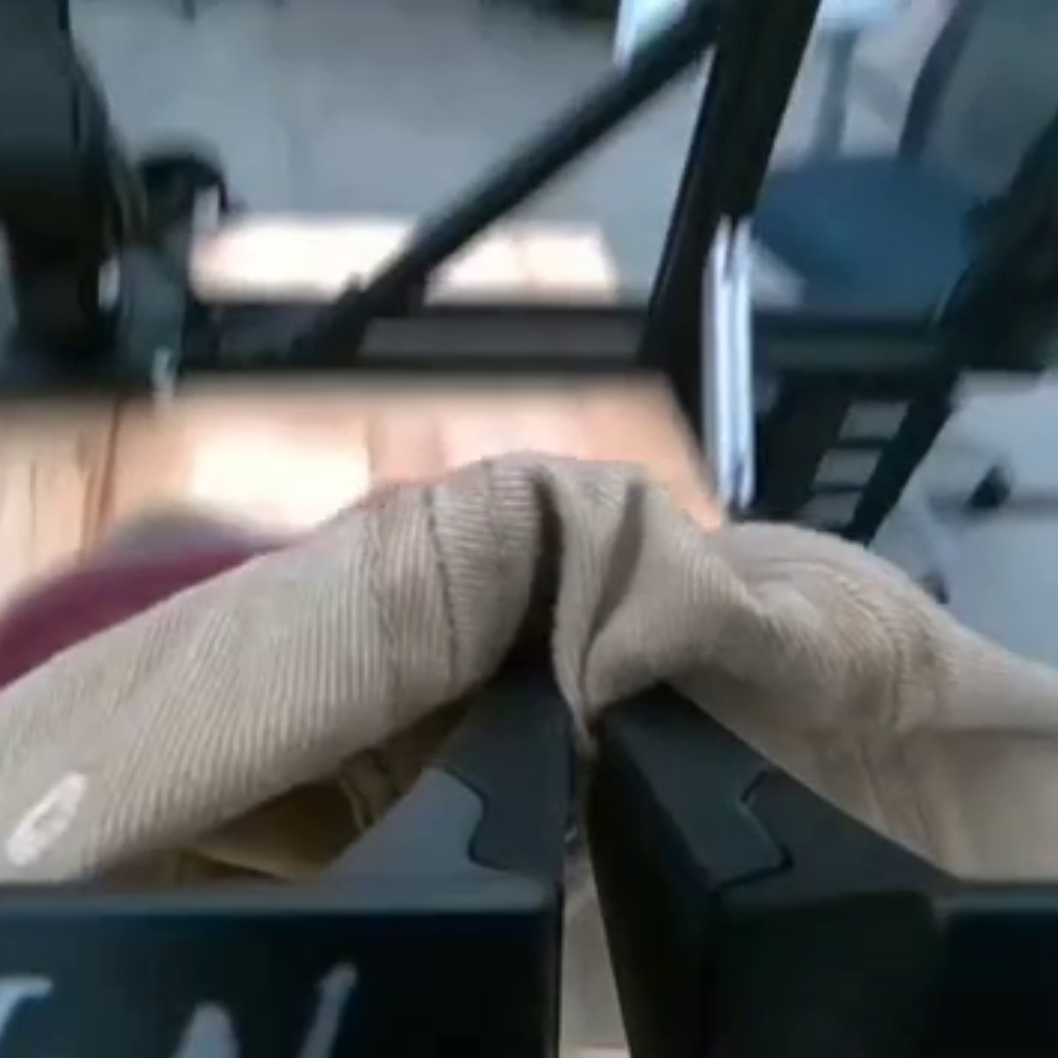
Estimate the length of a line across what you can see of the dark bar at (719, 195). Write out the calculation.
Physical size: about 4.0 cm
Endpoints: (683, 185), (752, 205)
Size in the image = sqrt((752 - 683)^2 + (205 - 185)^2) = 72 px
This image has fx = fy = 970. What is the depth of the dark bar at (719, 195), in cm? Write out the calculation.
Distance = focal length * physical size / size in the image = 970 * 4.0 / 72 = 53.9 cm
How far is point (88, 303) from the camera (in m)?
0.52
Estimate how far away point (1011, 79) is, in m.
1.55
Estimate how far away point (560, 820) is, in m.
0.07
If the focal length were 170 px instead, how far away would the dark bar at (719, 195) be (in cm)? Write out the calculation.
Distance = focal length * physical size / size in the image = 170 * 4.0 / 72 = 9.4 cm
